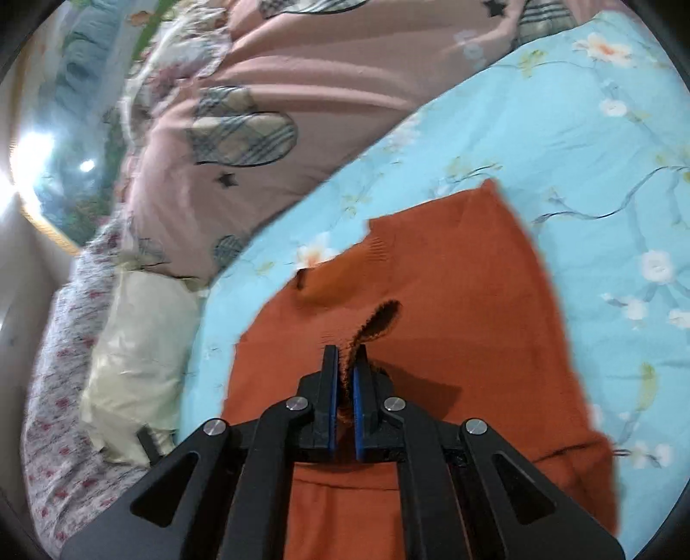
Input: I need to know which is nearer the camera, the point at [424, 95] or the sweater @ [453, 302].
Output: The sweater @ [453, 302] is closest.
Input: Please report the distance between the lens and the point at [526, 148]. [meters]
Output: Maybe 0.185 meters.
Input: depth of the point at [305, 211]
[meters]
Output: I'd estimate 0.452 meters.
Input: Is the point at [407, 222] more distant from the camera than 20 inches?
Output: No
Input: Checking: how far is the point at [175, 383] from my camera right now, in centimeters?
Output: That's 57.9 centimeters.
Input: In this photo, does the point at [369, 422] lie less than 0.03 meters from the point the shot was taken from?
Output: No
